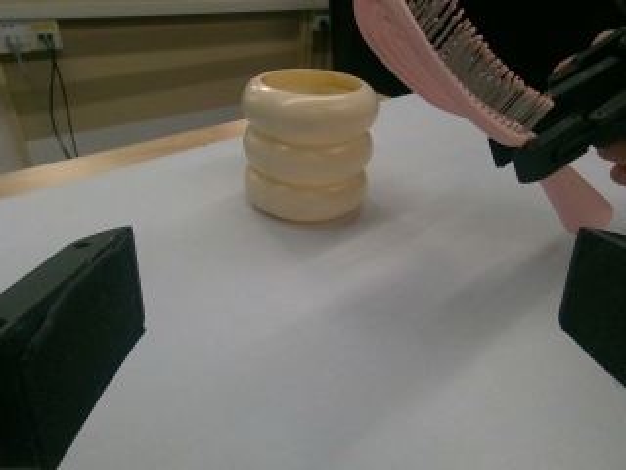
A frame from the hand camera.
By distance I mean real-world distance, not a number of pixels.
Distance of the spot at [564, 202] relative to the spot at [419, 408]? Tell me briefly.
Around 17 centimeters, point to point.
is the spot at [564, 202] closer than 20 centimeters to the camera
No.
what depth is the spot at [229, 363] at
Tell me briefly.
Close to 22 centimeters.
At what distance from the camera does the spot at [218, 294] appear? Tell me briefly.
It's roughly 27 centimeters from the lens.
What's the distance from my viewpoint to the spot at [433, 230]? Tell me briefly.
Approximately 34 centimeters.
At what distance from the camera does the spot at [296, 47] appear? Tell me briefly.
I'd say 184 centimeters.
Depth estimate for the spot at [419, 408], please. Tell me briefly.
That's 21 centimeters.
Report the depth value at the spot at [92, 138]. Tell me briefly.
Roughly 148 centimeters.
